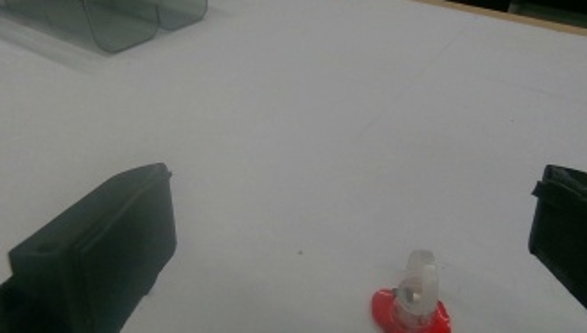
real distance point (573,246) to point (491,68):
27 centimetres
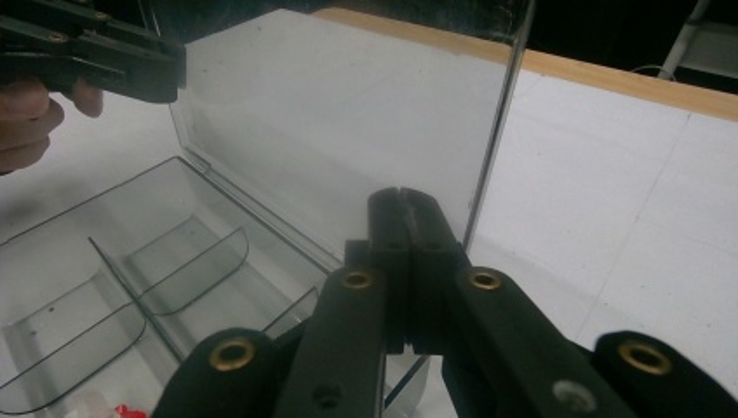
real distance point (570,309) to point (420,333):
14 centimetres
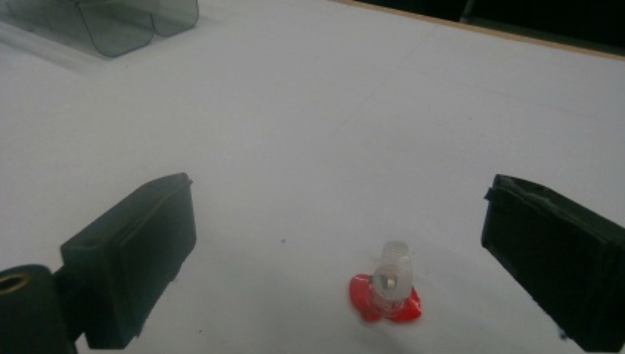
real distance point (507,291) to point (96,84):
29 centimetres
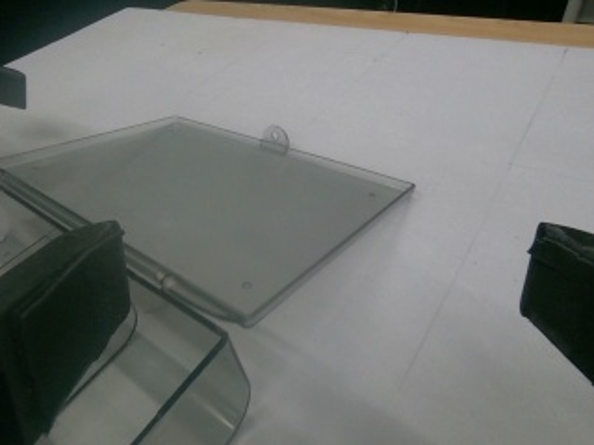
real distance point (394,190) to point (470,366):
10 centimetres
